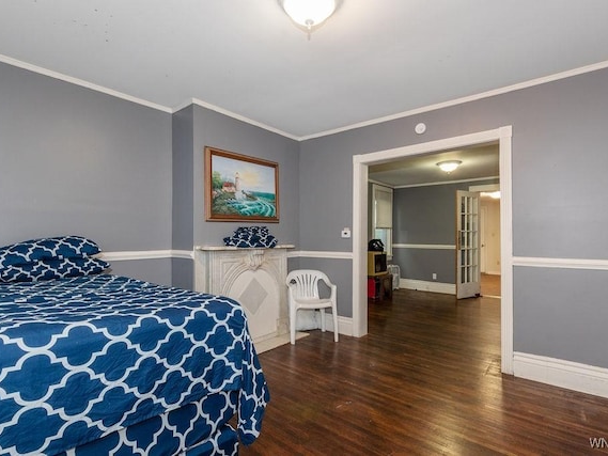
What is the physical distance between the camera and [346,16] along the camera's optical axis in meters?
1.99

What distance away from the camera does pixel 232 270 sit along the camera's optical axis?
134 inches

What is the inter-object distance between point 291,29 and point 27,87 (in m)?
2.10

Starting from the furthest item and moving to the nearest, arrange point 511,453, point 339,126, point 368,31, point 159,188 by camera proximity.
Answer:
point 339,126, point 159,188, point 368,31, point 511,453

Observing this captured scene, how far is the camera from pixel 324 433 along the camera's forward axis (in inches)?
78.1

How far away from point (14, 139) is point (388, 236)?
6635mm

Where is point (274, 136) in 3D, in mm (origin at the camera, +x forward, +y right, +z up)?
(4058, -363, 1125)

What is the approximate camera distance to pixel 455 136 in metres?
3.16

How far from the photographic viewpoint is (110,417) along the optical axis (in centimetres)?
118

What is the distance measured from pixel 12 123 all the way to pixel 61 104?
386 mm

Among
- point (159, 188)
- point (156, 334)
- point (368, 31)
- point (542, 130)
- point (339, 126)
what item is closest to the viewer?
point (156, 334)

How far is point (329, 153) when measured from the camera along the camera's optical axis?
415 cm

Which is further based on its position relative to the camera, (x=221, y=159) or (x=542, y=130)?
(x=221, y=159)

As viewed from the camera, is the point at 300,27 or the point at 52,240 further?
the point at 52,240

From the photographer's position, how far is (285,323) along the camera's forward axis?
398 cm

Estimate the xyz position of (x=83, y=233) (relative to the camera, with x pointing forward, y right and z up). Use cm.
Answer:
(284, -187, -5)

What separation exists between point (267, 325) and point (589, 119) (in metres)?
3.51

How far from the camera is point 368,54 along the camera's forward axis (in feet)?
7.89

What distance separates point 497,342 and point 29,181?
15.2 feet

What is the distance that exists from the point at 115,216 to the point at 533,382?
12.6ft

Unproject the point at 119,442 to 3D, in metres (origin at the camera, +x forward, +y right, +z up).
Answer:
(1.22, -0.67, -0.79)

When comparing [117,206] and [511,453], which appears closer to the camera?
[511,453]

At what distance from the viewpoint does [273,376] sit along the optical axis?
2773 millimetres
